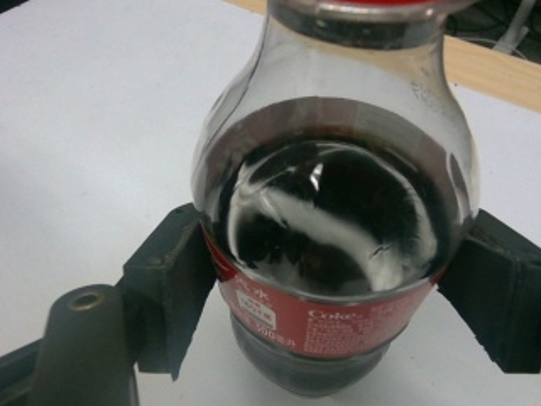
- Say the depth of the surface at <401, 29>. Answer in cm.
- I'd estimate 5.2 centimetres.
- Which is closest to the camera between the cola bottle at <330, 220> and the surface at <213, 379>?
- Should be the cola bottle at <330, 220>.
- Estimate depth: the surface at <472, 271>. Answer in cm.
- 8.1 centimetres, roughly.
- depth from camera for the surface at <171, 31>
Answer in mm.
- I'd estimate 341 millimetres.
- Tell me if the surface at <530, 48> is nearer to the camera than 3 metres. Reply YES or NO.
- YES.
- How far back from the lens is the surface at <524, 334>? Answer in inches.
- Roughly 2.8 inches.
